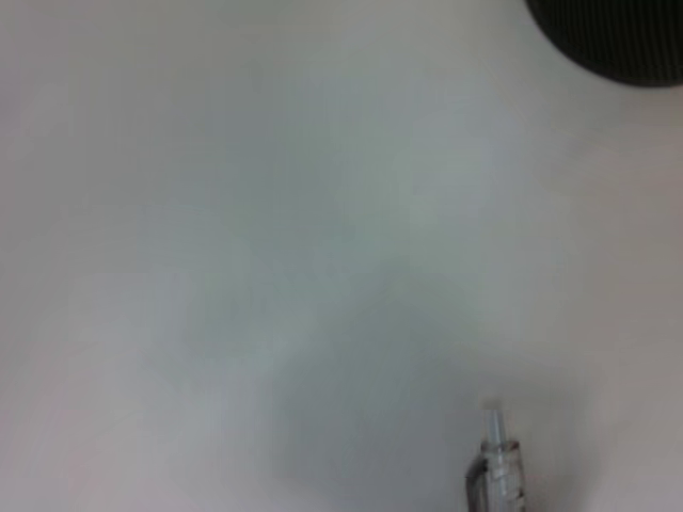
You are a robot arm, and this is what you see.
Query: Camera distance of the surface at (632, 383), in cm? Leave out the unit.
Result: 18.9
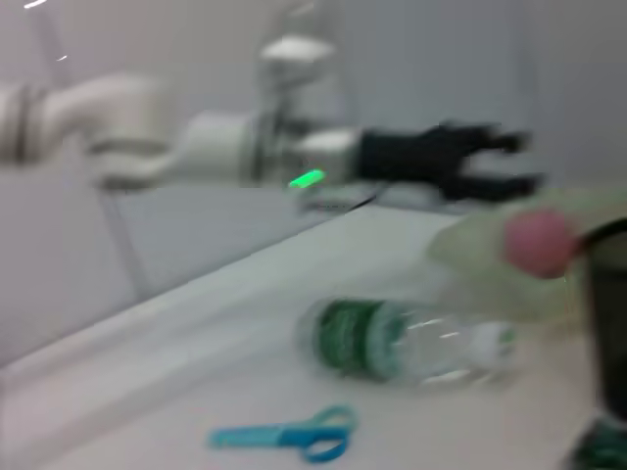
Query: Camera distance of the surface at (292, 285), in cm? Leave out the unit.
Result: 76.5
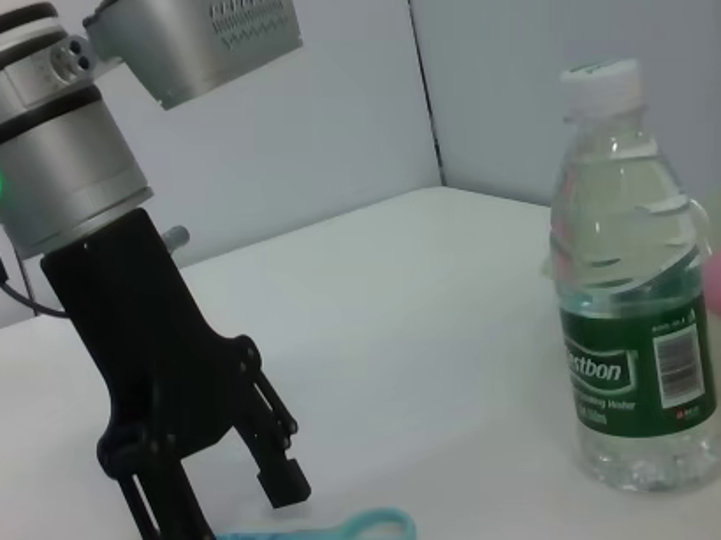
Query: Camera distance of the surface at (340, 51), in cm? Leave out the unit.
Result: 98.9
